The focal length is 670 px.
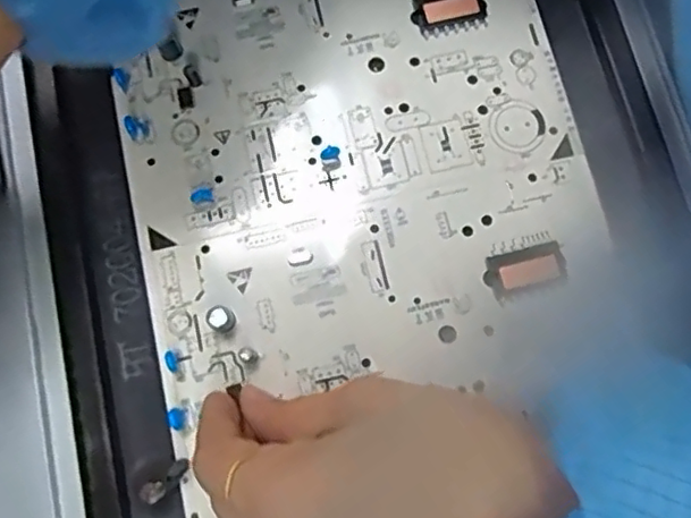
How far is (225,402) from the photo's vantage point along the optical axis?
0.822 feet

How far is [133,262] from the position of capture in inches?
11.80

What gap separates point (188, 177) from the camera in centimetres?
30.8

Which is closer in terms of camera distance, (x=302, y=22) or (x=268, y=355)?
(x=268, y=355)

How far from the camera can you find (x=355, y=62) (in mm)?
317

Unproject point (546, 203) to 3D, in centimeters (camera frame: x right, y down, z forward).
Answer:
(9.2, -2.5, 30.2)

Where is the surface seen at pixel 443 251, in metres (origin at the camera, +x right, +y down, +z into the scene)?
(0.044, -0.004, 0.299)

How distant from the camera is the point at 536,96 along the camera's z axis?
0.313 m

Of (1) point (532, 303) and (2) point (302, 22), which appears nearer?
(1) point (532, 303)

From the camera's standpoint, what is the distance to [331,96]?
1.026 ft

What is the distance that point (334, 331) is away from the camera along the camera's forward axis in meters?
0.293

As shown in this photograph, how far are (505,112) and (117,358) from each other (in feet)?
0.682

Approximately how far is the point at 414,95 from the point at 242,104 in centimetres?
8.2

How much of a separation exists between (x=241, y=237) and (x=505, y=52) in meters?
0.154

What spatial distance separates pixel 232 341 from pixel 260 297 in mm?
23

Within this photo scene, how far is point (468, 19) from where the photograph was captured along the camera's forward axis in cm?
31.7

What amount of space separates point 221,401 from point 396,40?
18.7 centimetres

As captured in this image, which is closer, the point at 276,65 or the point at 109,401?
the point at 109,401

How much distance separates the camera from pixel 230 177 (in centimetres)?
30.7

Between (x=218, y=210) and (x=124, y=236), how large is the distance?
44 mm

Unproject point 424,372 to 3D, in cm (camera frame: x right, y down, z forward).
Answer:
(3.4, 4.9, 28.9)
